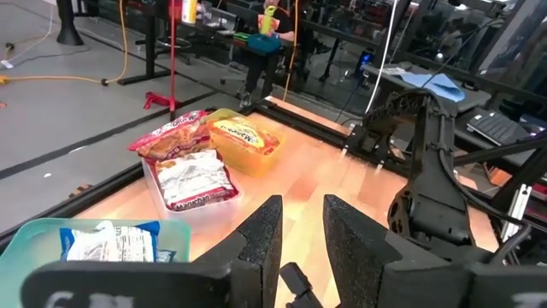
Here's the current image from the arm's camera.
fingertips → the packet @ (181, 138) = 38.7 cm
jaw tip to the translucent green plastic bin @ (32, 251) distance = 38.6 cm
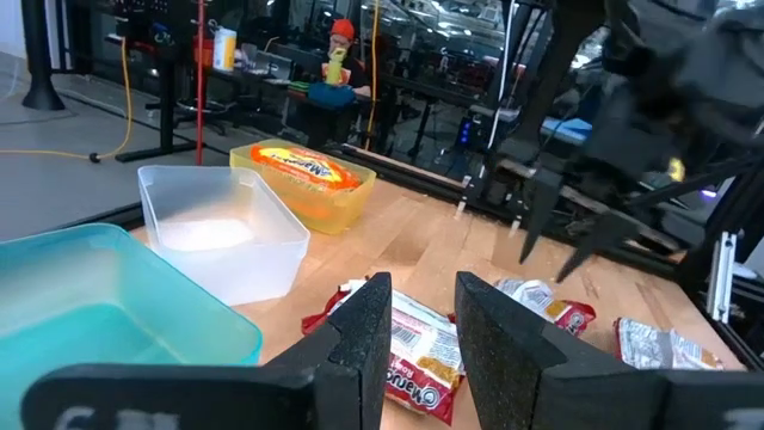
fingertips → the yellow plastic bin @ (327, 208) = 40.5 cm
